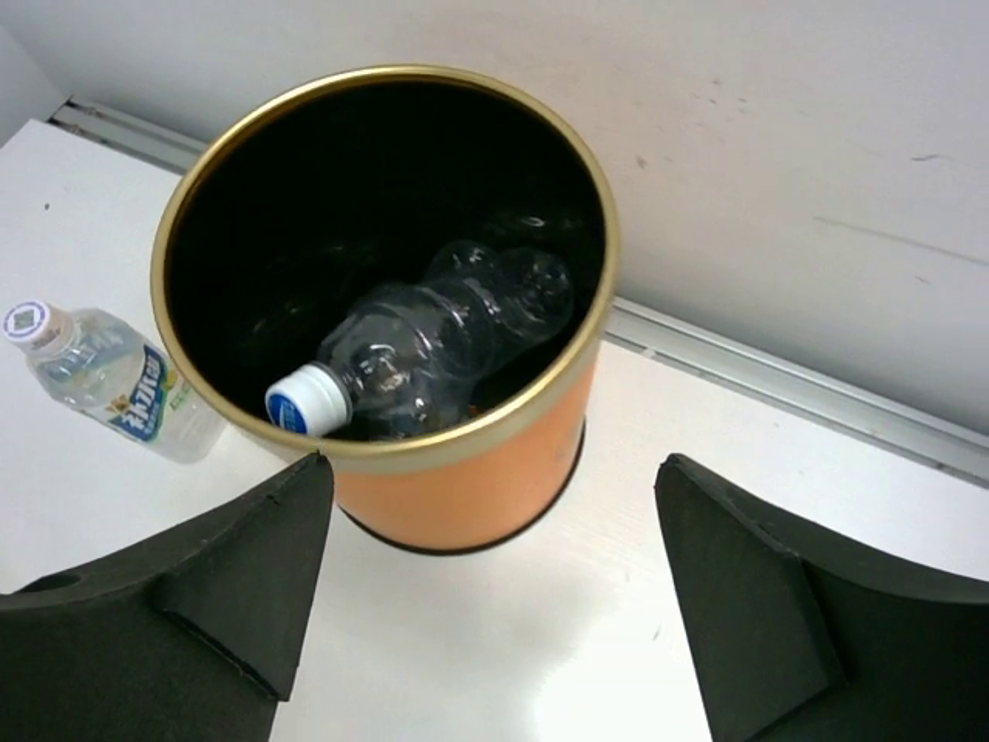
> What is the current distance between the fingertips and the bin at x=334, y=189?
About 285 millimeters.
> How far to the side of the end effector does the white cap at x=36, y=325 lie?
270 millimeters left.
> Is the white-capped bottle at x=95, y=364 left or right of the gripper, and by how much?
257 millimeters left.
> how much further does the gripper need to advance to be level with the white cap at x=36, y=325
About 175 millimeters.
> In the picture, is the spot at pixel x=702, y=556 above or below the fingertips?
Below.
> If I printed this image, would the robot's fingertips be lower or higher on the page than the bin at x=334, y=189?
Lower.
